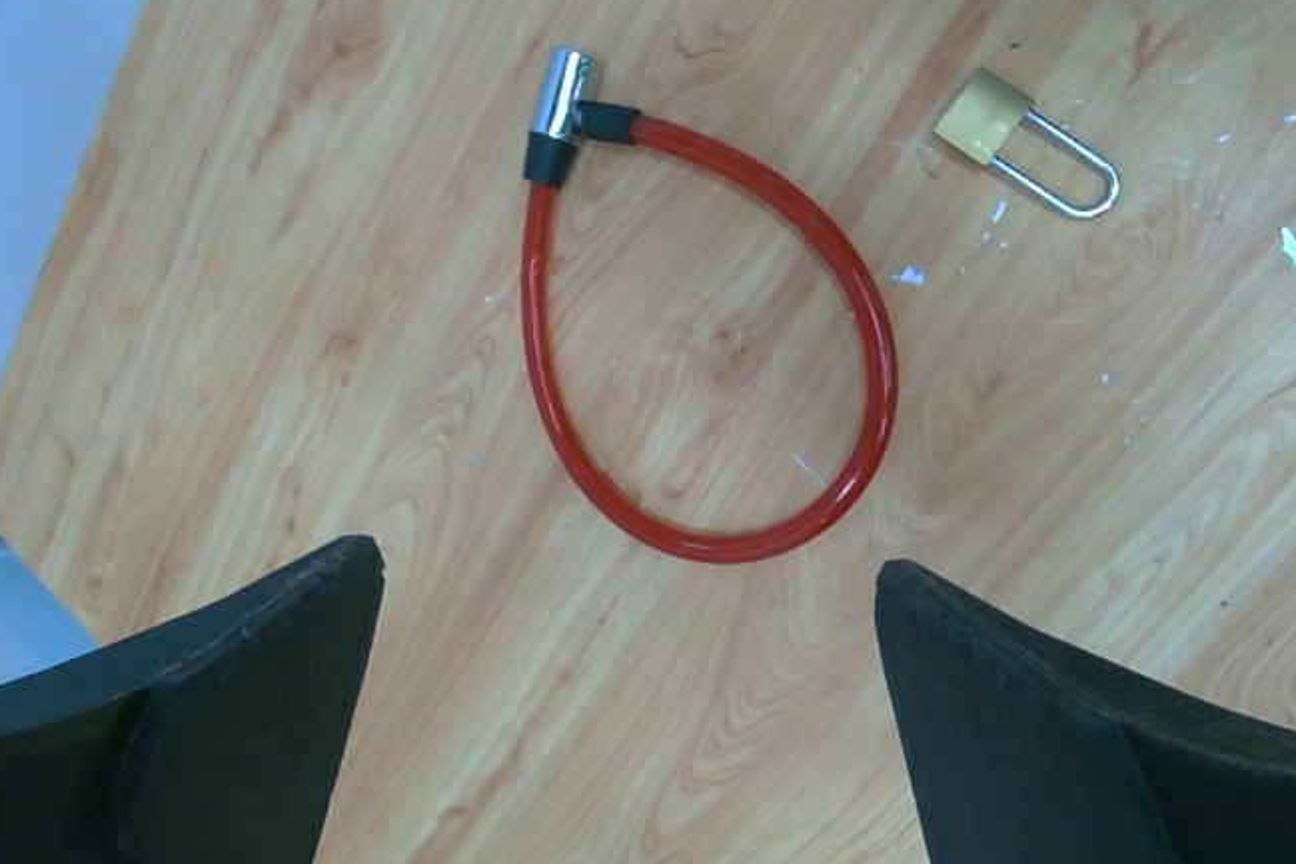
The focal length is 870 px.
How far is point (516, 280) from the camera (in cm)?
43.6
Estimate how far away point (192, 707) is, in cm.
8.8
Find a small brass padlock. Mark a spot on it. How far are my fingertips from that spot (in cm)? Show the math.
Where the fingertips would meet: at (624, 567), depth ≈ 14.9 cm
Small brass padlock: at (991, 110), depth ≈ 33.5 cm
Ahead = object depth − fingertip depth = 33.5 − 14.9 = 18.6 cm
Right of the fingertips ≈ 14.3 cm
Down from the fingertips ≈ -15.5 cm
Distance = √(ahead² + right² + down²) = √(18.6² + 14.3² + (-15.5)²) = 28.1 cm
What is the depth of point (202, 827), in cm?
9.0
